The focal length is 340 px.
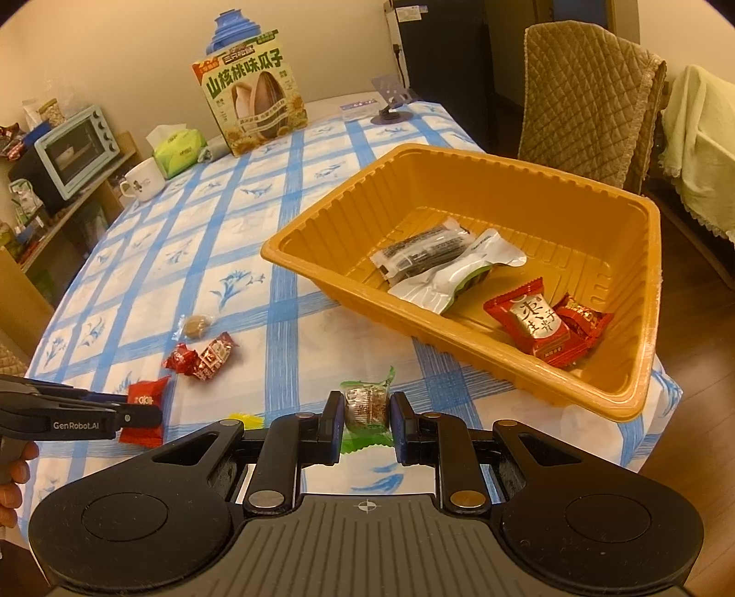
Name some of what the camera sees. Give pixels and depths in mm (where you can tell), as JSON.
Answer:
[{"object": "orange tray", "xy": [460, 349]}, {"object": "green-wrapped candy", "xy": [366, 404], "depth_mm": 133}]

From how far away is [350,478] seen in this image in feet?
0.642

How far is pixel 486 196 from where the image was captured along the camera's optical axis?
1.025ft

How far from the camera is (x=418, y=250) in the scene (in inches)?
11.13

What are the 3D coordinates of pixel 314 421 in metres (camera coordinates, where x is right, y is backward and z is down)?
(-0.015, -0.098, 0.031)

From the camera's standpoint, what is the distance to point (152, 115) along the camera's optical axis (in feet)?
3.655

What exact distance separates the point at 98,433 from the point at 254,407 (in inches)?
4.71

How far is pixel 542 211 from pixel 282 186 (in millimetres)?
374

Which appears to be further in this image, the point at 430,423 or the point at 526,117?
the point at 526,117

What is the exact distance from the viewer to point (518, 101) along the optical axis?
7.820 feet

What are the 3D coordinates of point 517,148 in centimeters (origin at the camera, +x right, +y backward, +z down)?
(104.9, -201.2, -117.4)

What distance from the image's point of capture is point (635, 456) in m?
0.192

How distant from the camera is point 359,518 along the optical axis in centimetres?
5.2

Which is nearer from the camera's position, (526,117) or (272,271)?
(272,271)

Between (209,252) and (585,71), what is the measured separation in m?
0.856

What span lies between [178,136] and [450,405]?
2.962 feet

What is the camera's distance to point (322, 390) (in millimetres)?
242

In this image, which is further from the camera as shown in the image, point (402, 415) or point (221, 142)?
point (221, 142)
